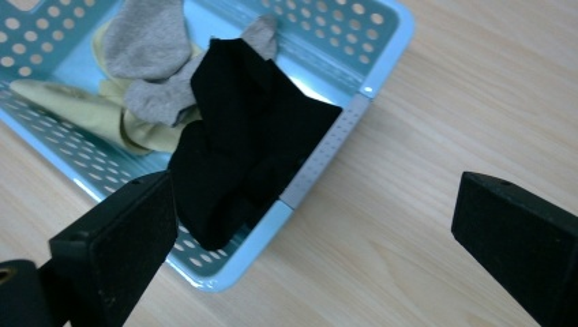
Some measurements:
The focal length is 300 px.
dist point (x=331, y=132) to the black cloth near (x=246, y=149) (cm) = 7
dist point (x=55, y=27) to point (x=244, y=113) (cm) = 21
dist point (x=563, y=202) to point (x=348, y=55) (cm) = 21
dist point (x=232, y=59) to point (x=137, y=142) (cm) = 11
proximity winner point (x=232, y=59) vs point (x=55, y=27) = point (x=232, y=59)
